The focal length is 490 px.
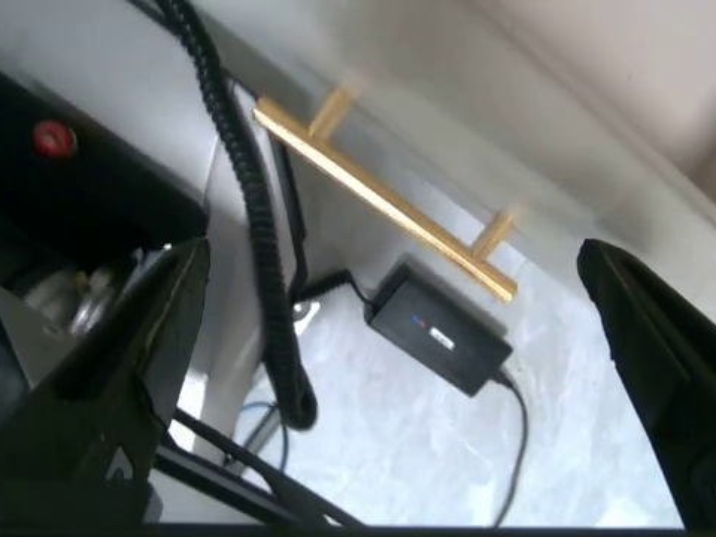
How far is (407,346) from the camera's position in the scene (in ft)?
2.456

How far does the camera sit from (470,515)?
2.937ft

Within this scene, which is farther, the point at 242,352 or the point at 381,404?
the point at 381,404

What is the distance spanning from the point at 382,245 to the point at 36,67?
17.73 inches

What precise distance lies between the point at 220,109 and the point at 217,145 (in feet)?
0.107

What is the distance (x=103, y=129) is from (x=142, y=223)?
0.083 m

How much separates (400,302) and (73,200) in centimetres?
44.3

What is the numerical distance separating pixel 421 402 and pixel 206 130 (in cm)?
56.9

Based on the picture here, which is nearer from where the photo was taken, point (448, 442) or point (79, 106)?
point (79, 106)

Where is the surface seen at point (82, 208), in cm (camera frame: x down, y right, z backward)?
(-5.3, -24.0, -42.6)

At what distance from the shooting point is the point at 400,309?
2.384ft

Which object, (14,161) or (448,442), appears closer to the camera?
(14,161)

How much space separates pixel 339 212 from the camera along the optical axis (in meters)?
0.688

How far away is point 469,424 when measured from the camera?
82.3 cm

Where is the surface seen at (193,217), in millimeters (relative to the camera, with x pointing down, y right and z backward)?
(-45, -144, -428)

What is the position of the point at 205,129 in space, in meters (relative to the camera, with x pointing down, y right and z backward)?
(-0.116, -0.127, -0.407)

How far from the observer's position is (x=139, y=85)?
0.396 meters

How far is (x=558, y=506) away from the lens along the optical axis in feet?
2.908

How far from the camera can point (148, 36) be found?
1.258 feet

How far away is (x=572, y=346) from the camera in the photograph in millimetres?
768

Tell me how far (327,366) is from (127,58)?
52.5 cm
